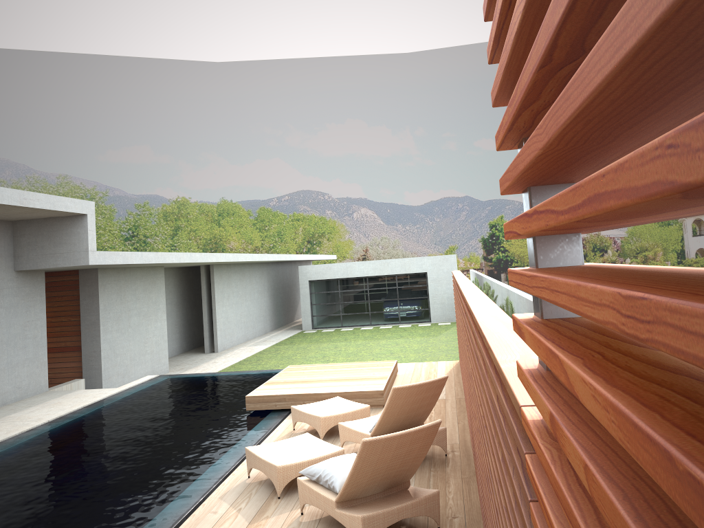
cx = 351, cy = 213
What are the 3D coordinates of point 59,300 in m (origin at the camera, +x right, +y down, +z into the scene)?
(-6.84, 2.05, 14.21)

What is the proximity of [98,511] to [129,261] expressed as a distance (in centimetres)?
748

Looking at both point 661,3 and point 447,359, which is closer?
point 661,3

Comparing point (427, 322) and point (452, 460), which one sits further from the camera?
point (427, 322)

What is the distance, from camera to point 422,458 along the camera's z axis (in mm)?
4664

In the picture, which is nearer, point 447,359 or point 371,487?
point 371,487

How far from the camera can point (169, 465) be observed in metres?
6.58

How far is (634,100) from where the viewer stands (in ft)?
1.53

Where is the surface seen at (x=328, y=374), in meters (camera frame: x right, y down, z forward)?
(-0.39, 2.66, 10.01)

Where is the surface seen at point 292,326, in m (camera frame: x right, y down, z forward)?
(-2.78, 5.30, 28.42)

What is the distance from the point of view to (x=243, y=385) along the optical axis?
10939 millimetres

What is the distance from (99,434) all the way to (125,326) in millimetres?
6968

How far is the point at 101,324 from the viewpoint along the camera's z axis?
13.8 metres

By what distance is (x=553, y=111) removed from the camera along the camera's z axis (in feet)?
1.92

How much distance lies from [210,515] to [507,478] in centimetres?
420

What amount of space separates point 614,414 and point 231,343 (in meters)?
22.3

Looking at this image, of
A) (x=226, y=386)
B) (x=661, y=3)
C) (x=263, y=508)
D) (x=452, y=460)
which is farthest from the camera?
(x=226, y=386)

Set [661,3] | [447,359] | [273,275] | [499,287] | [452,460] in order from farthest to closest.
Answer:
[273,275] → [499,287] → [447,359] → [452,460] → [661,3]

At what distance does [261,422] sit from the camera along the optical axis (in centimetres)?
816

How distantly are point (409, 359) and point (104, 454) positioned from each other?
10.0 m

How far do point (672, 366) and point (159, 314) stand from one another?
1720cm

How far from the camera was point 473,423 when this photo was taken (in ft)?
16.6

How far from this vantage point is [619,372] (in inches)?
21.9
